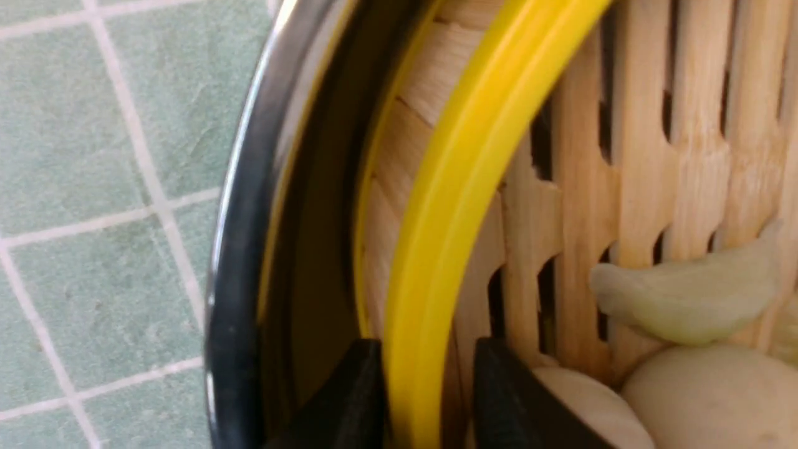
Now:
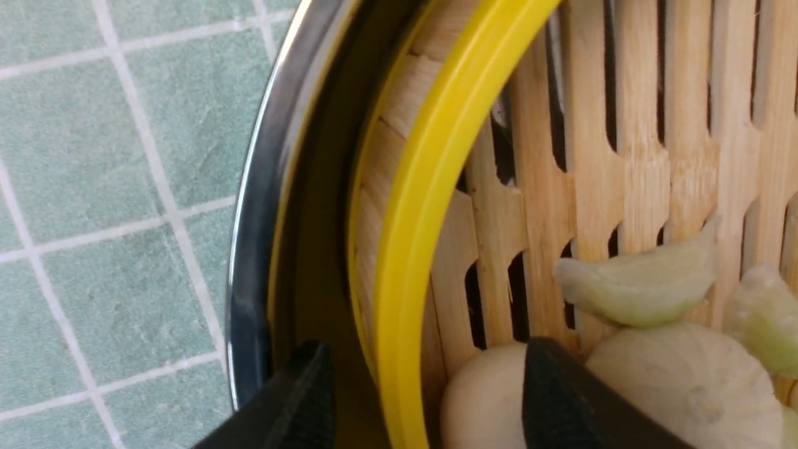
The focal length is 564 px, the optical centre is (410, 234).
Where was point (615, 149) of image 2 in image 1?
[669, 141]
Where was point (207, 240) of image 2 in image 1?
[200, 234]
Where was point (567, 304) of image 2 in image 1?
[601, 314]
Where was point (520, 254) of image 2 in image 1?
[552, 258]
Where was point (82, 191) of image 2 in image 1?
[57, 177]
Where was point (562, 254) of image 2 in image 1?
[600, 259]
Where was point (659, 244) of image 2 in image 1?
[710, 250]
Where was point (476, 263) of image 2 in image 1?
[502, 268]
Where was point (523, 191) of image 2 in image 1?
[561, 186]
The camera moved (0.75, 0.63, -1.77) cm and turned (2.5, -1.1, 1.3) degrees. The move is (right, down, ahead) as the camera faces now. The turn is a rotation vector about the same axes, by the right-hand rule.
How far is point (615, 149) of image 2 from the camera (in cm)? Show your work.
In image 1: (669, 141)
Lens distortion: small
Without the rotation = (669, 141) rotated by (-2.5, 1.1, -1.3) degrees = (679, 159)
Shift in x = 679 - 615 = 64 px
Pixels from centre = 679 - 410 = 269 px
Depth = (focal length * move right - pixels from centre * move ahead) / shift = (564 * 0.75 - 269 * (-1.77)) / 64 = (423 - (-476.13)) / 64 = 899.13 / 64 = 14.0 cm
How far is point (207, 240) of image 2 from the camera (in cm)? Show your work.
In image 1: (200, 234)
Lens distortion: small
Without the rotation = (200, 234) rotated by (-2.5, 1.1, -1.3) degrees = (212, 263)
Shift in y = 263 - 240 = 23 px
Pixels from centre = 263 - 234 = 29 px
Depth = (focal length * move down - pixels from centre * move ahead) / shift = (564 * 0.63 - 29 * (-1.77)) / 23 = (355.32 - (-51.33)) / 23 = 406.65 / 23 = 17.7 cm
